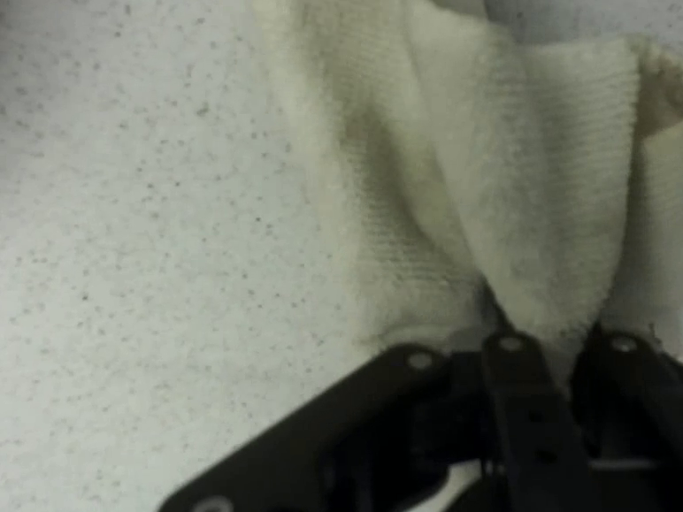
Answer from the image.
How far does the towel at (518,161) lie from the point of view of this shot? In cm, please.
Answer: 13.6
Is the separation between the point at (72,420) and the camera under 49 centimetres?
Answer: yes
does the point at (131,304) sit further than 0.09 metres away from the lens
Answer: yes
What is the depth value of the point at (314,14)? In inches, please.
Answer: 6.0
